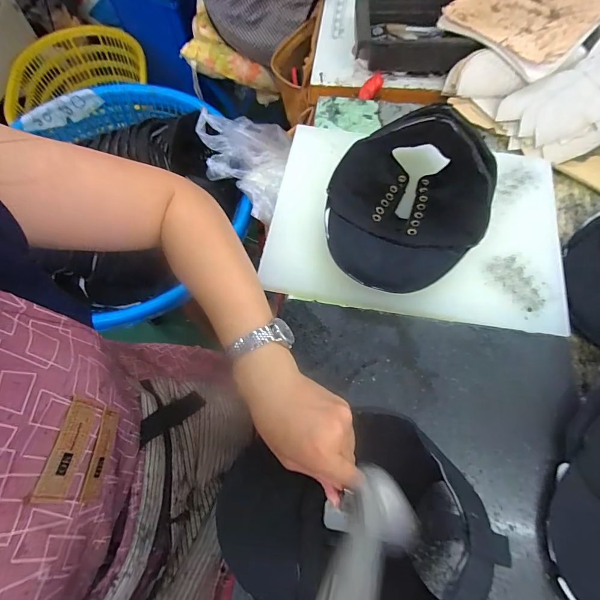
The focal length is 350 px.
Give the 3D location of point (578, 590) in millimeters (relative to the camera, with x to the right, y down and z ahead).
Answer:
(218, 227, 274)

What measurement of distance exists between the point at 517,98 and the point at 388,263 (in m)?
0.35

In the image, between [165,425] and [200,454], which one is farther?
[200,454]

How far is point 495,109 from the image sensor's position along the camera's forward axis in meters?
0.54

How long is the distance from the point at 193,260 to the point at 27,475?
0.18 metres

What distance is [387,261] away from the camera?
1.266ft

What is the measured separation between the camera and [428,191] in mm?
433

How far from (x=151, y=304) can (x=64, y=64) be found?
170.2 centimetres

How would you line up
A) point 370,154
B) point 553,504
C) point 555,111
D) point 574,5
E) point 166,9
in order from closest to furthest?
1. point 553,504
2. point 370,154
3. point 555,111
4. point 574,5
5. point 166,9

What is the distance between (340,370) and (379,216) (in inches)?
7.44

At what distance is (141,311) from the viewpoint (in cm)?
59.6

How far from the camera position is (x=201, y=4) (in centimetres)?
108.0

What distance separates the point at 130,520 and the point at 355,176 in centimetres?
43.0

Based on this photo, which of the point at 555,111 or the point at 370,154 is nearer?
the point at 370,154

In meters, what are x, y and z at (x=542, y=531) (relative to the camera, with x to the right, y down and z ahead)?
(0.207, 0.197, 0.299)

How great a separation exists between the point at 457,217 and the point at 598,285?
196mm

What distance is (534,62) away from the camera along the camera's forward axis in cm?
49.3

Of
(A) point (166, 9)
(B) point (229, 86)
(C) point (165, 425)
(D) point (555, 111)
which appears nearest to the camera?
(C) point (165, 425)

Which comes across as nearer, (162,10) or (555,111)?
(555,111)

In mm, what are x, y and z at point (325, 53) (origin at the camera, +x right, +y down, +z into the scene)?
(46, -444, 631)

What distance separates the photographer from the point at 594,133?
485mm

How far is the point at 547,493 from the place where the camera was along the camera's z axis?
1.028 feet

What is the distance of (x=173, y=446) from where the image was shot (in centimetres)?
38.9
